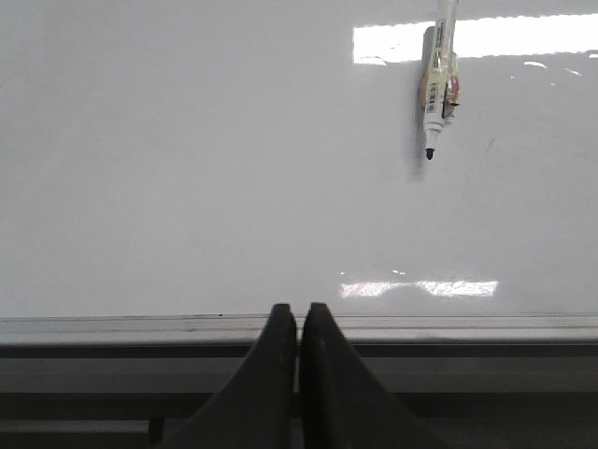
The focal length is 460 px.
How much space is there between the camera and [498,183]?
34.6cm

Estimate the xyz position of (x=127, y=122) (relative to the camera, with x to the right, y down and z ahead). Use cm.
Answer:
(-13.5, -6.6, 36.4)

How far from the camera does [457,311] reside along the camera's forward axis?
1.066 feet

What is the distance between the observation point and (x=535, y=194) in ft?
1.126

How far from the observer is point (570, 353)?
0.323 meters

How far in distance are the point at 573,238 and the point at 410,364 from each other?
14.8 cm

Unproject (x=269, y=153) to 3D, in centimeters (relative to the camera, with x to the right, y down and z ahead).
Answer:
(-2.3, -4.0, 35.5)

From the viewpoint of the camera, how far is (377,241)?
33.6cm

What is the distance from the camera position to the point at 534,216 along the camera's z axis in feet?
1.113

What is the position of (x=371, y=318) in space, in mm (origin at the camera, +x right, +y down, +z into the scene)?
(51, 79, 324)

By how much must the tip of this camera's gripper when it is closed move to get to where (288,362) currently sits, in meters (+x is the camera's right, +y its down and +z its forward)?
(-0.002, -0.004, -0.030)

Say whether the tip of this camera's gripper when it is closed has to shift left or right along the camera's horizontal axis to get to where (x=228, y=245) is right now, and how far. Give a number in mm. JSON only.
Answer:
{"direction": "left", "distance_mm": 52}

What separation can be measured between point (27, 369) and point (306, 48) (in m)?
0.322

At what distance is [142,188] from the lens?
0.350m

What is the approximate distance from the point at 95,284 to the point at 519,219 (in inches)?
12.23

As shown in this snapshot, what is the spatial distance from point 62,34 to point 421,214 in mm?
326

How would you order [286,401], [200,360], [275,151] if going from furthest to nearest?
[275,151], [200,360], [286,401]

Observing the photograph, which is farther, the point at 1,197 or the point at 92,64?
the point at 92,64

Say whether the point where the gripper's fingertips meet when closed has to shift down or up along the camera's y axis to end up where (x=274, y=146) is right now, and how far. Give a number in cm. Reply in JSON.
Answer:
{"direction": "up", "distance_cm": 7.9}

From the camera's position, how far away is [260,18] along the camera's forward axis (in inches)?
15.16

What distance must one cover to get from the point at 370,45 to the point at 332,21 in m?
0.038

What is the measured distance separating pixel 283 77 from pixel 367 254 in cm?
15.7

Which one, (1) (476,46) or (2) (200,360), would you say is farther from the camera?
(1) (476,46)

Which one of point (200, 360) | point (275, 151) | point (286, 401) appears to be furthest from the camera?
point (275, 151)

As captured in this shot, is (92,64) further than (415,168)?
Yes

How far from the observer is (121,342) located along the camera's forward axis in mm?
321

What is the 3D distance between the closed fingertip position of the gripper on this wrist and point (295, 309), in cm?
21.4
